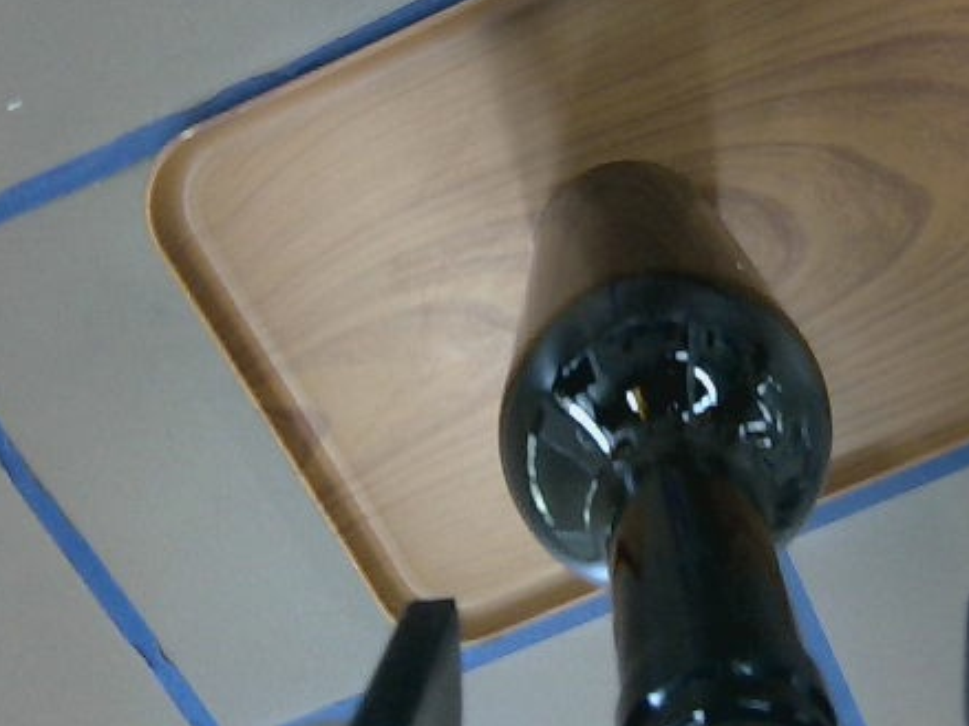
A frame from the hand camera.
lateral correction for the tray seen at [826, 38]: right: 5 cm
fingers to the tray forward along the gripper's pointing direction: 20 cm
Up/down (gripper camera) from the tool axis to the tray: up
